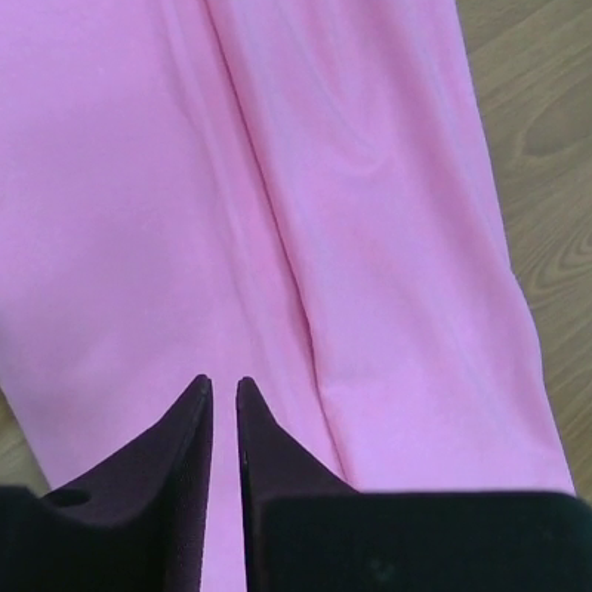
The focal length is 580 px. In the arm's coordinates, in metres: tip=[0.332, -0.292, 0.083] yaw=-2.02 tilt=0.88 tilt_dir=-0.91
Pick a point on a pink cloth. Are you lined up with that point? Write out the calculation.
Pink cloth: pixel (175, 167)
Going straight down, the gripper lands at: (142, 350)
Offset right in the picture ≈ 0.013 m
Offset up in the picture ≈ 0.064 m
Picture right, in the arm's axes = (cos(yaw), sin(yaw)) = (cos(-2.02), sin(-2.02)) = (-0.434, -0.901)
Picture up, in the arm's axes = (-sin(yaw), cos(yaw)) = (0.901, -0.434)
Move = offset right × picture right + offset up × picture up = 0.013 × (-0.434, -0.901) + 0.064 × (0.901, -0.434) = (0.052, -0.039) m
Target = tip + move = (0.332, -0.292) + (0.052, -0.039) = (0.384, -0.331) m
Length of the move = √(0.052² + (-0.039)²) = 0.065 m
Lined up (within 0.02 m)? 0.065 ≥ 0.02, so no
